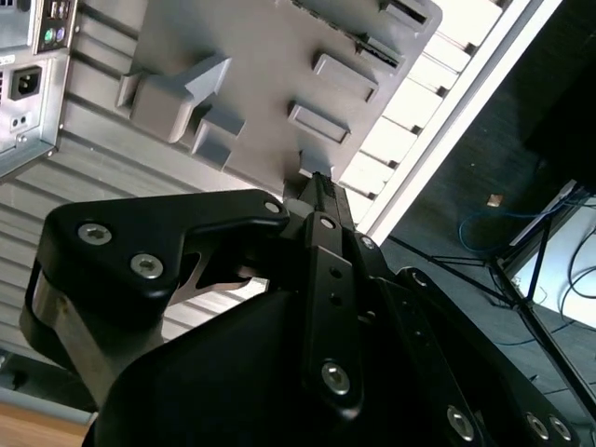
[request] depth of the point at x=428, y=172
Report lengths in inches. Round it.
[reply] 15
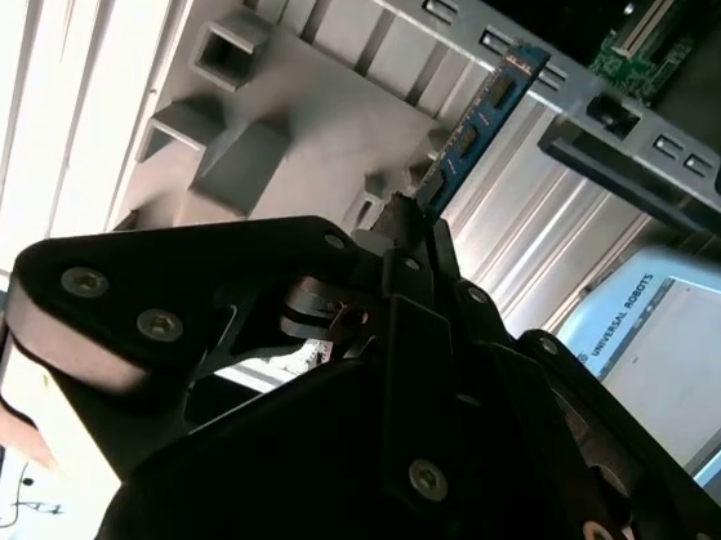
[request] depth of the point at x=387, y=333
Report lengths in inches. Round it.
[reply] 4
